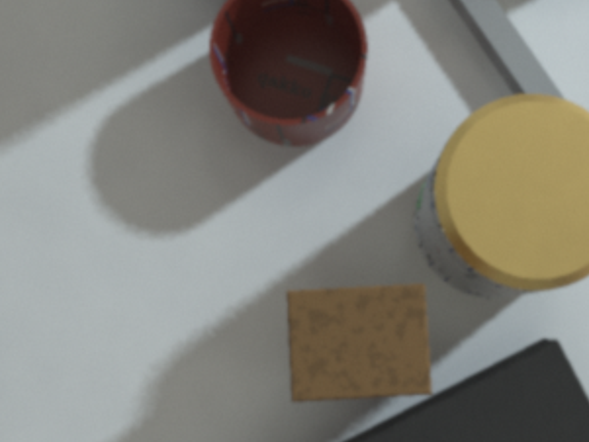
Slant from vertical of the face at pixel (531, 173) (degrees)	90
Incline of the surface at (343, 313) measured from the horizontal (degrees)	0
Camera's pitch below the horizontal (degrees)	83
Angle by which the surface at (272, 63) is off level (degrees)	0
